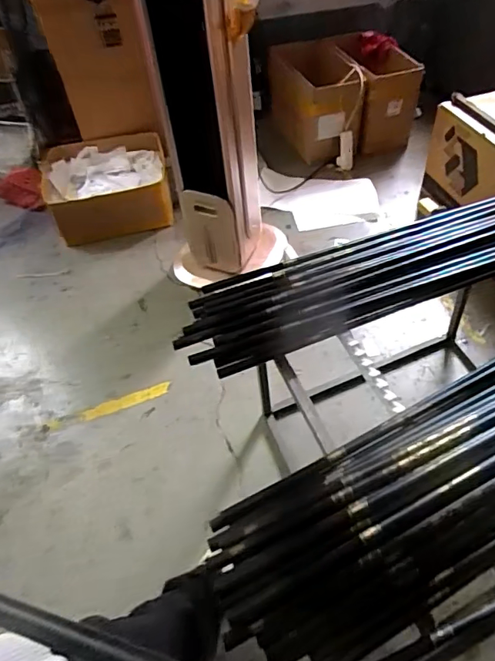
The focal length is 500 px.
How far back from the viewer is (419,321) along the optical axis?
1527 millimetres

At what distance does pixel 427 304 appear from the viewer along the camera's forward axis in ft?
5.036

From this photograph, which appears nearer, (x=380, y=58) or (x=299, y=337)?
(x=299, y=337)

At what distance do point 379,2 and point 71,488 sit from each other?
7.872ft

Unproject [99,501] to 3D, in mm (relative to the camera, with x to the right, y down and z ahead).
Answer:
(-371, 426, 1368)

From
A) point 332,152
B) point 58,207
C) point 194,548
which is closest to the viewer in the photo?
point 194,548

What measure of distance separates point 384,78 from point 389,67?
0.359 ft

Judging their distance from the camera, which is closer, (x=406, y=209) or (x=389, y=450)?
(x=389, y=450)

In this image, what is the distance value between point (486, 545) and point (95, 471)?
3.296ft

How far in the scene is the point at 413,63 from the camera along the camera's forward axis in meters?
1.895

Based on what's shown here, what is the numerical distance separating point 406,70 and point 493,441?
170.6cm

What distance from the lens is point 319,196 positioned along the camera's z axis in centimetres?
200.4

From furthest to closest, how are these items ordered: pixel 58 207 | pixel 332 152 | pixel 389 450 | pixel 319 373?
pixel 332 152
pixel 58 207
pixel 319 373
pixel 389 450

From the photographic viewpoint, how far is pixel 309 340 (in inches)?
39.13

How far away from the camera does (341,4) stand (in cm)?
222.5

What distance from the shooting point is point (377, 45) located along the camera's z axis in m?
2.063

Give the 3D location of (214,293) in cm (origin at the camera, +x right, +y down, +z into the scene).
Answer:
(-7.1, -8.5, 110.5)

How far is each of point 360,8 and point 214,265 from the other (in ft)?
5.250

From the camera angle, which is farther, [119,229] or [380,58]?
[380,58]

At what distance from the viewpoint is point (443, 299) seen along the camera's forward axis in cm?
160.2

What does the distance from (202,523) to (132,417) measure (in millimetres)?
377

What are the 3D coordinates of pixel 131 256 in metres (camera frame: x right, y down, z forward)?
(-0.435, -0.282, 1.896)

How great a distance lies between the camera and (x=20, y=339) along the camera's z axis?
5.522ft
